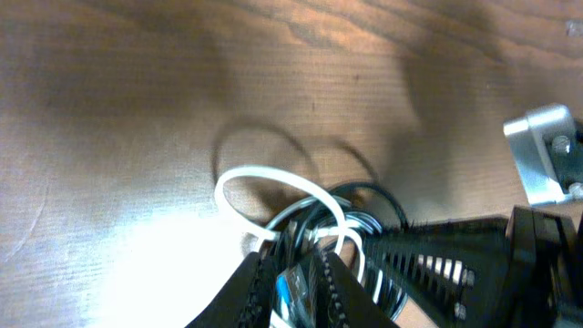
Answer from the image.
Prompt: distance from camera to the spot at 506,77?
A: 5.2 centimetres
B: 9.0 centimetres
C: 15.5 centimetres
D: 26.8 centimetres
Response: D

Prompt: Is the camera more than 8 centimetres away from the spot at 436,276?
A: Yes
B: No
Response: A

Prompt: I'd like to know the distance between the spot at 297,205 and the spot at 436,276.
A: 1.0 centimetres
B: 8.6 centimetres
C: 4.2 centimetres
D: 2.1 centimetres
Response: B

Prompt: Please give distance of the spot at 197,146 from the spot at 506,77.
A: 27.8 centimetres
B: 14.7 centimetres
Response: A

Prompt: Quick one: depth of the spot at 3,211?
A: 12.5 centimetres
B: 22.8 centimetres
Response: A

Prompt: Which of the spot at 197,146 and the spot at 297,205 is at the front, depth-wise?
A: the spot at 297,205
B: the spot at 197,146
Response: B

